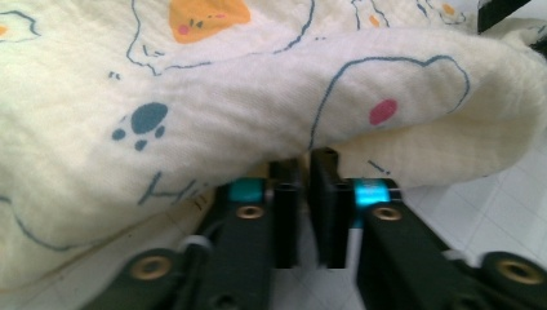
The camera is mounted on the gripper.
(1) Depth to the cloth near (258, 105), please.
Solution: 75 mm
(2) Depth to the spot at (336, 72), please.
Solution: 76 mm
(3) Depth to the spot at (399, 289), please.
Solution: 52 mm
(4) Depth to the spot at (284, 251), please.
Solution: 79 mm
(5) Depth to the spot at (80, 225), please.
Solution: 75 mm
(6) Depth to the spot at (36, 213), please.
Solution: 76 mm
